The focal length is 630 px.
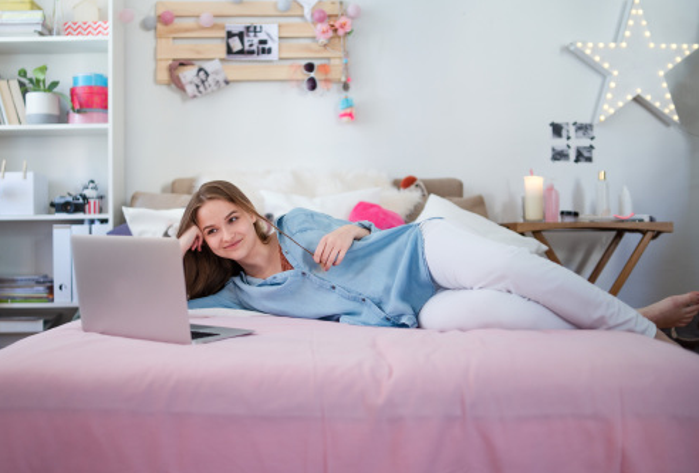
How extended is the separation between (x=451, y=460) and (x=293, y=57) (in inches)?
95.4

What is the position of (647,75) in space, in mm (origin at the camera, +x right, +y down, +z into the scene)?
(1433, -775, 3121)

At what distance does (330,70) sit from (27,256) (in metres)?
1.74

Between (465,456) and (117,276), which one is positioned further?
(117,276)

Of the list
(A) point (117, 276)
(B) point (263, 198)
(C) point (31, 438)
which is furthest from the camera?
(B) point (263, 198)

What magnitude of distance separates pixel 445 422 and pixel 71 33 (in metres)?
2.67

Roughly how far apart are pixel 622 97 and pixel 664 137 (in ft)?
1.00

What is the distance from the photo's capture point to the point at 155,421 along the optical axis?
3.35ft

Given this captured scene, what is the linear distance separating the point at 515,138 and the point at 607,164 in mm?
473

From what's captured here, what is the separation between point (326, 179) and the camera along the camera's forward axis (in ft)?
9.40

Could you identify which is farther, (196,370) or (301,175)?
(301,175)

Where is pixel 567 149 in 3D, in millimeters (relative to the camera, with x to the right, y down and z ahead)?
(1067, -426, 3160)

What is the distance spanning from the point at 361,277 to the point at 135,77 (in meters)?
1.88

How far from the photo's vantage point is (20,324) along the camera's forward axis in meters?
2.75

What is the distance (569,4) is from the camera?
3155 millimetres

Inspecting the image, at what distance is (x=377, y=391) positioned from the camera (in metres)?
1.04

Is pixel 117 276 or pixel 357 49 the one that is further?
pixel 357 49

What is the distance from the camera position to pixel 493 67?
315cm

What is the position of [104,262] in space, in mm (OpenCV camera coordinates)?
(-489, 51, 1247)

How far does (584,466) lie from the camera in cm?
101

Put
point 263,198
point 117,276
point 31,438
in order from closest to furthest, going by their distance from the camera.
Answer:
1. point 31,438
2. point 117,276
3. point 263,198

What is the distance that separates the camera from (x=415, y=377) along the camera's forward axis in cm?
106

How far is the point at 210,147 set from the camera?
3092 mm
